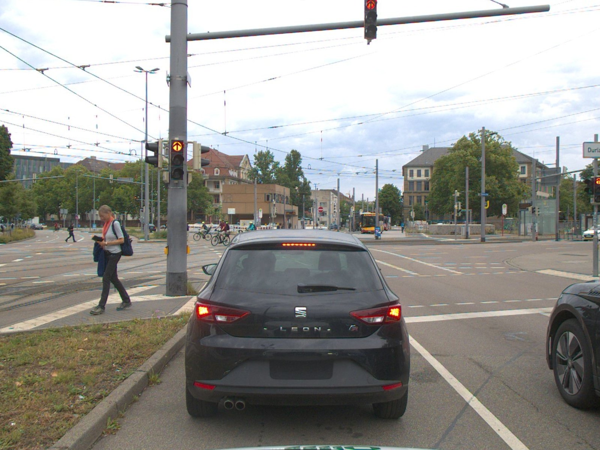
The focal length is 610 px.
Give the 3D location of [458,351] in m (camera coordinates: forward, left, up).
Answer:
(7.44, -1.94, -1.48)

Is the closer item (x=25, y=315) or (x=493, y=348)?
(x=493, y=348)

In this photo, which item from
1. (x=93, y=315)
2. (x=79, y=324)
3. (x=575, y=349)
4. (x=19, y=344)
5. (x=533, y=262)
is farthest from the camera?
(x=533, y=262)

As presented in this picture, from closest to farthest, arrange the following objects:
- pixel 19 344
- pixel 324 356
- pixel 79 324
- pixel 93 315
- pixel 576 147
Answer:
pixel 324 356 < pixel 19 344 < pixel 79 324 < pixel 93 315 < pixel 576 147

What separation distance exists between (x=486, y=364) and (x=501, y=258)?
2344 cm

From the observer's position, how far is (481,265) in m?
24.7

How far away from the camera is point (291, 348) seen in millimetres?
4165

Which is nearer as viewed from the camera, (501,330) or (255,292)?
(255,292)

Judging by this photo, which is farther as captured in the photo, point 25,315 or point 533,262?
point 533,262

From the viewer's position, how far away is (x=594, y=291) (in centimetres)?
510

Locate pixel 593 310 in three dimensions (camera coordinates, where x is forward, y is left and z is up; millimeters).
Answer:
(4907, -2379, -662)

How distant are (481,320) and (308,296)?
671cm

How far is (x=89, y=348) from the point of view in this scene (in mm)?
7014

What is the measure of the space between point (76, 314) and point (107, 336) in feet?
9.51

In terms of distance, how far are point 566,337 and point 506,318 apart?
4.93 metres

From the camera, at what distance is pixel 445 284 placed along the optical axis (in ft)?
55.4

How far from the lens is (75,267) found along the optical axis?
23071 mm

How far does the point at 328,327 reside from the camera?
4.15m

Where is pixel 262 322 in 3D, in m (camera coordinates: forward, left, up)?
(4.17, 0.26, -0.64)

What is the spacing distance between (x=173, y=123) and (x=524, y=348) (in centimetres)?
834

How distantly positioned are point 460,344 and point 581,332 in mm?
2874

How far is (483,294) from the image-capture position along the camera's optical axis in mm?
14406

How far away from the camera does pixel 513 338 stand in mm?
8501
